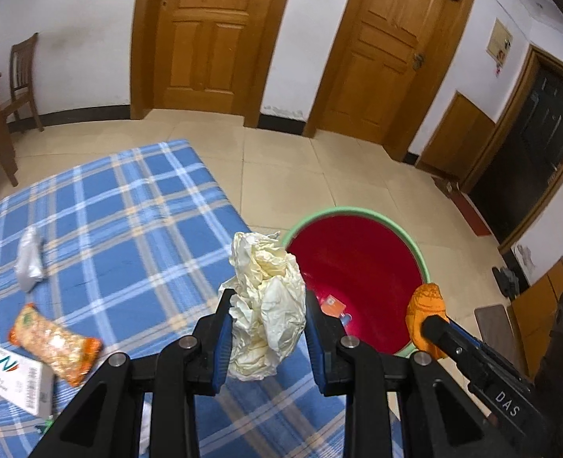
[request] How long would a straight line from the surface at (399, 387) to the surface at (197, 218) be (inches)?
[reply] ~10.1 in.
[request] For the surface at (416, 73) and the surface at (142, 143), whose distance to the camera is larger?
[reply] The surface at (416, 73).
[request] How far from the camera would you say the surface at (197, 218) is (inches)?
[reply] ~10.6 in.
